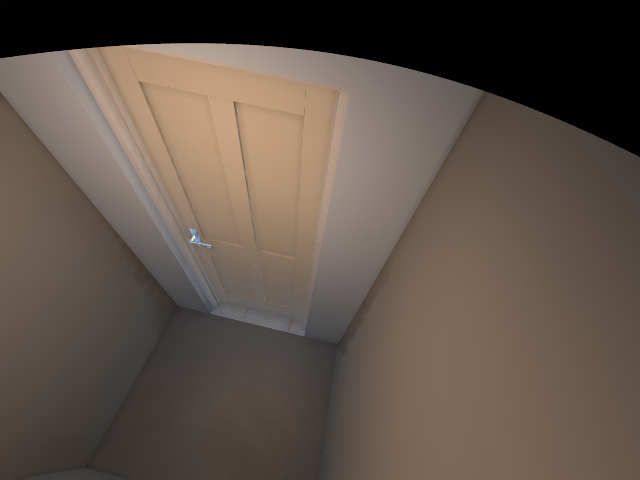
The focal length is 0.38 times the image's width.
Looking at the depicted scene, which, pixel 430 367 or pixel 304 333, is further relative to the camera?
pixel 304 333

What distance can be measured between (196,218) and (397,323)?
116.8 cm

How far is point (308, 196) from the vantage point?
111.9 centimetres

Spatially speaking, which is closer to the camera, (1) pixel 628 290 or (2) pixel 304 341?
(1) pixel 628 290

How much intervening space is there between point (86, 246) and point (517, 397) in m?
1.725

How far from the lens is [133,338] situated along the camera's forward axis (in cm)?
180.5

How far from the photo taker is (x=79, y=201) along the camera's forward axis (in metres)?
1.212

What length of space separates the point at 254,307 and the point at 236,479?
3.706 ft

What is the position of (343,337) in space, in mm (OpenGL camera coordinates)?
(181, -750, -1997)

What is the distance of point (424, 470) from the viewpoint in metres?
0.489

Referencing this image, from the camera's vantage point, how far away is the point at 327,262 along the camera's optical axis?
50.19 inches

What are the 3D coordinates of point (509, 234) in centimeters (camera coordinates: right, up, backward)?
(29.4, 0.9, -40.2)

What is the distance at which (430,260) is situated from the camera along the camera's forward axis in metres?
0.681

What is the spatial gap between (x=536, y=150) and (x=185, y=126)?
1065 millimetres

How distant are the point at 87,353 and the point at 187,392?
0.755 meters

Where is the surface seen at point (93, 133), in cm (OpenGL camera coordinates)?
(-80.7, 38.0, -92.5)

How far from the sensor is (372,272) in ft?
4.149

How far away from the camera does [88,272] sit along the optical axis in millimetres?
1342

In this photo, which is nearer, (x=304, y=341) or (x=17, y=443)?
(x=17, y=443)

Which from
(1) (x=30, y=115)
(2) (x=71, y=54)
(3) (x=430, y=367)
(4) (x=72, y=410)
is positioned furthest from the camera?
(4) (x=72, y=410)

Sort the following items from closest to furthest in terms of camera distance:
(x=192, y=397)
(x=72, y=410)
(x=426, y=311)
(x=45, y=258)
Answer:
1. (x=426, y=311)
2. (x=45, y=258)
3. (x=72, y=410)
4. (x=192, y=397)

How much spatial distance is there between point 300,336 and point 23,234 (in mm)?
1801

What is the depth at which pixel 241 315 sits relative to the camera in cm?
230.5
